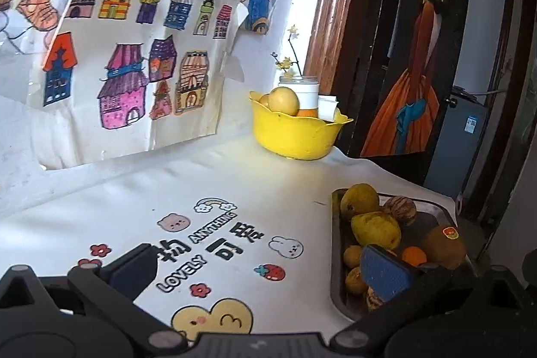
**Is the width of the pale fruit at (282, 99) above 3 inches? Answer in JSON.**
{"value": false}

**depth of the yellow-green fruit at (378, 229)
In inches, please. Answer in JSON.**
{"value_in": 13.8}

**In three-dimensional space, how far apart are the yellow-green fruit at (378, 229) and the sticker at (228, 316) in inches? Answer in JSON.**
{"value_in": 8.0}

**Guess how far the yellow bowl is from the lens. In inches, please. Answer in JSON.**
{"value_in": 23.1}

